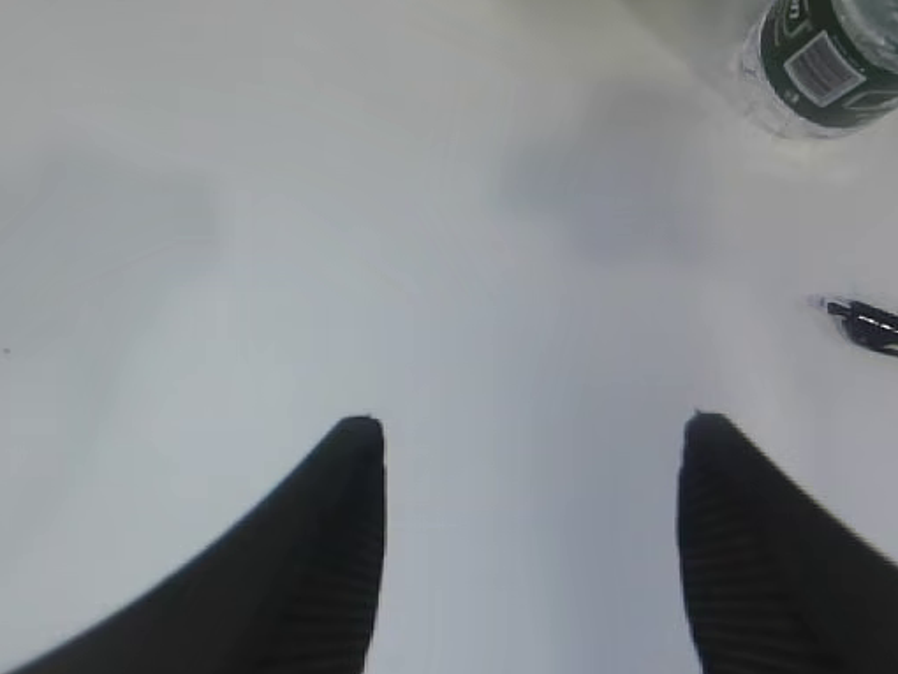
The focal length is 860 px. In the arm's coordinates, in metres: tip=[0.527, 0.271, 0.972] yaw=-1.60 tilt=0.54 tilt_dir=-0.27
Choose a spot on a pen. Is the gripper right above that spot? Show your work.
Pen: pixel (867, 326)
Where the gripper would land: (447, 417)
Error right in the picture ≈ 0.161 m
Error up in the picture ≈ 0.037 m
Picture right, in the arm's axes = (cos(yaw), sin(yaw)) = (cos(-1.60), sin(-1.60)) = (-0.029, -1.000)
Picture up, in the arm's axes = (-sin(yaw), cos(yaw)) = (1.000, -0.029)
Move = error right × picture right + error up × picture up = 0.161 × (-0.029, -1.000) + 0.037 × (1.000, -0.029) = (0.032, -0.162) m
Goal = tip + move = (0.527, 0.271) + (0.032, -0.162) = (0.559, 0.109) m
Distance to move = √(0.032² + (-0.162)²) = 0.165 m
Lined up (within 0.02 m)? 0.165 ≥ 0.02, so no
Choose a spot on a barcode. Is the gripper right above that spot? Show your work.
Barcode: pixel (824, 76)
Where the gripper would land: (447, 417)
Error right in the picture ≈ 0.121 m
Error up in the picture ≈ 0.117 m
Picture right, in the arm's axes = (cos(yaw), sin(yaw)) = (cos(-1.60), sin(-1.60)) = (-0.029, -1.000)
Picture up, in the arm's axes = (-sin(yaw), cos(yaw)) = (1.000, -0.029)
Move = error right × picture right + error up × picture up = 0.121 × (-0.029, -1.000) + 0.117 × (1.000, -0.029) = (0.113, -0.124) m
Goal = tip + move = (0.527, 0.271) + (0.113, -0.124) = (0.640, 0.147) m
Distance to move = √(0.113² + (-0.124)²) = 0.168 m
Lined up (within 0.02 m)? 0.168 ≥ 0.02, so no
